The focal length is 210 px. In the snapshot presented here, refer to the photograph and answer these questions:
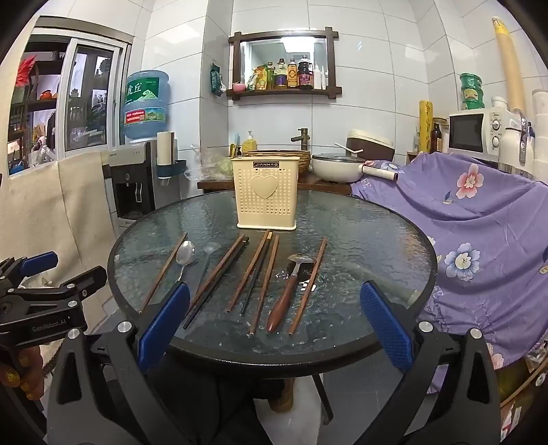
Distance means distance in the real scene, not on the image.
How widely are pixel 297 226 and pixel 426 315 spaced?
0.547 metres

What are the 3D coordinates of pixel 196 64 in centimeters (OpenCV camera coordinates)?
(-43.7, -88.9, 89.7)

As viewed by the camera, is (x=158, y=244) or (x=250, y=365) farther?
(x=158, y=244)

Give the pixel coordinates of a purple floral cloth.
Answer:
(480,219)

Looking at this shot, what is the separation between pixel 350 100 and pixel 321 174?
0.667m

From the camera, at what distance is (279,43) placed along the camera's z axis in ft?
3.655

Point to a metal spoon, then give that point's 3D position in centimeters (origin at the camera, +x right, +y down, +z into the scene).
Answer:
(186, 253), at (-14.9, 5.6, 33.6)

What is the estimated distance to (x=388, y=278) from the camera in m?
0.288

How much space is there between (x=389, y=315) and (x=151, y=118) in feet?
3.920

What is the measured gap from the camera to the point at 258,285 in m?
0.285

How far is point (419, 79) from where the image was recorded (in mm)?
992

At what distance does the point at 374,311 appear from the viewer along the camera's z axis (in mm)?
87

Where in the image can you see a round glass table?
[377,233]

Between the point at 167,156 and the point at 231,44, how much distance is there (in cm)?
105.3

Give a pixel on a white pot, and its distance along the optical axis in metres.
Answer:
[336, 168], 0.940 metres

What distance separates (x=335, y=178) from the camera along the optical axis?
3.192 ft

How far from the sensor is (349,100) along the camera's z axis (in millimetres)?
1186

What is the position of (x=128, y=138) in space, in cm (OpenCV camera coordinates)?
(-80.8, -46.2, 90.6)

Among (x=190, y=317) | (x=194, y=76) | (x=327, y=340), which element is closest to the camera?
(x=327, y=340)

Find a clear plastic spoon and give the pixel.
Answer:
[210,250]

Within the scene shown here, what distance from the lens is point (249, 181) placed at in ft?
1.434

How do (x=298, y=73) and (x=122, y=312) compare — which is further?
(x=298, y=73)

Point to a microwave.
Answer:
(476,134)
